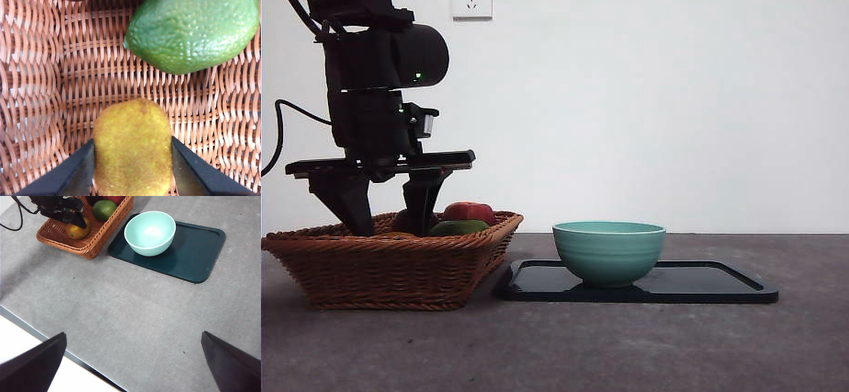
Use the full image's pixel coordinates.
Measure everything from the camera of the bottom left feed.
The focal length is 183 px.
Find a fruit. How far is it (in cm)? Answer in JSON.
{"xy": [77, 232], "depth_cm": 49.2}
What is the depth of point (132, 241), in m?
0.449
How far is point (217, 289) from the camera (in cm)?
38.6
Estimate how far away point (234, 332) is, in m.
0.340
